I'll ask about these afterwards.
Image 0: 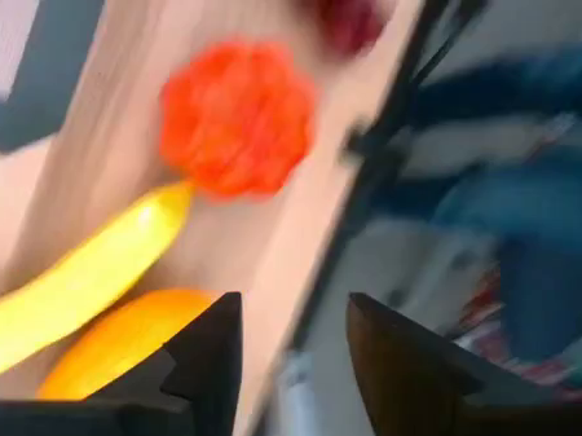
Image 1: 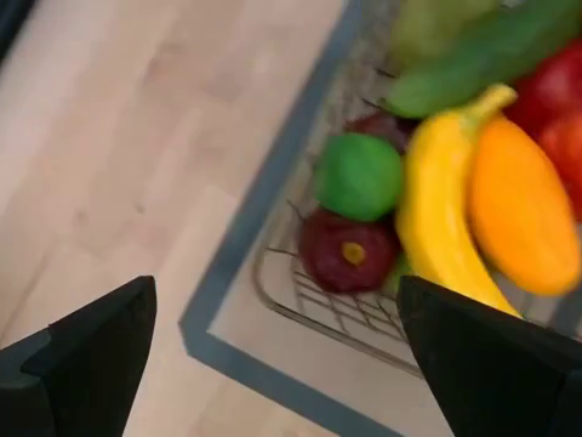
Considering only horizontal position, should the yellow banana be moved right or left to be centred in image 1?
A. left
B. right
A. left
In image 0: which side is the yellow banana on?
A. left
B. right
A. left
